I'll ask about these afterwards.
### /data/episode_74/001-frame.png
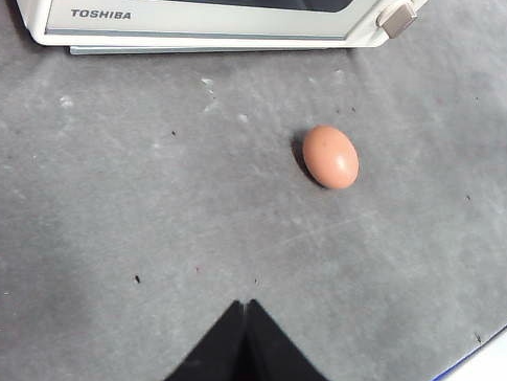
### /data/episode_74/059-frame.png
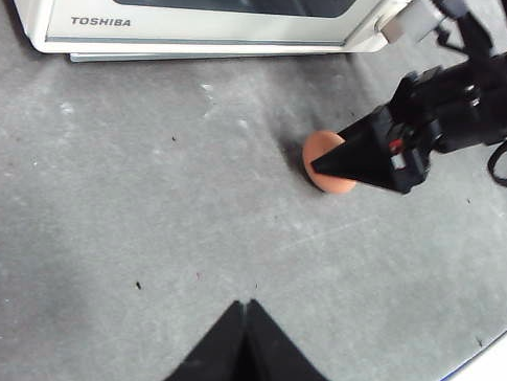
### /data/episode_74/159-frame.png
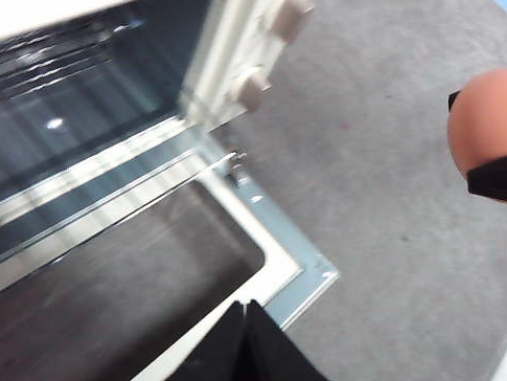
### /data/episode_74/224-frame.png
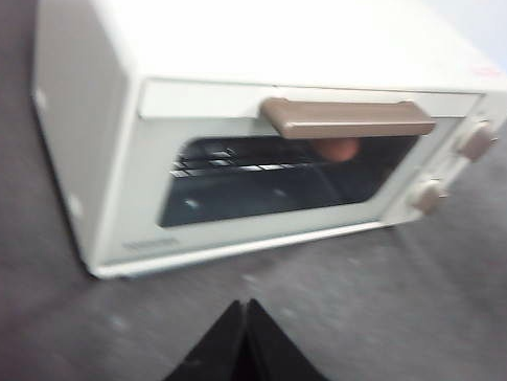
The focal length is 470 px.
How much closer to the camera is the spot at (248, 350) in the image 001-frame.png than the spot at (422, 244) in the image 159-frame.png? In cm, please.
36.4 centimeters
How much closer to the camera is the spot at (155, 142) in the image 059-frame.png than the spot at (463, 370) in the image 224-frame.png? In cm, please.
8.7 centimeters
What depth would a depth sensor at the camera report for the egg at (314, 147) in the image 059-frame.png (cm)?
41.4 centimeters
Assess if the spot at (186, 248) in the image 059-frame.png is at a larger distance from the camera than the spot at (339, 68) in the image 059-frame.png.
no
